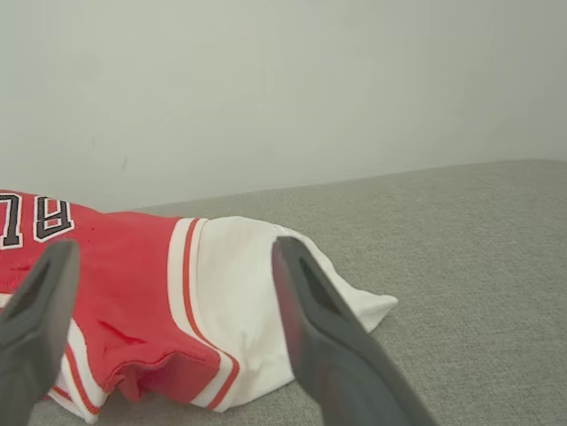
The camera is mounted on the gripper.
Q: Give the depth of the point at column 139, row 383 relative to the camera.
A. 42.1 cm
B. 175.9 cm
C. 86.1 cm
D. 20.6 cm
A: D.
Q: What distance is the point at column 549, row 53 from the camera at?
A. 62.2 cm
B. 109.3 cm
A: A.
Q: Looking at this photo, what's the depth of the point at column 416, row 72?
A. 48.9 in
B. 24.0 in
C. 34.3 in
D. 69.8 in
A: B.
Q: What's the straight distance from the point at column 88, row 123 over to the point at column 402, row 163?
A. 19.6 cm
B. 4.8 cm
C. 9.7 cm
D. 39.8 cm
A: D.
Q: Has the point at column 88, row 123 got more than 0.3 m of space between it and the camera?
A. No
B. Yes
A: B.
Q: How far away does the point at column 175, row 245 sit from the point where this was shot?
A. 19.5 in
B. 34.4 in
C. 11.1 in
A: C.
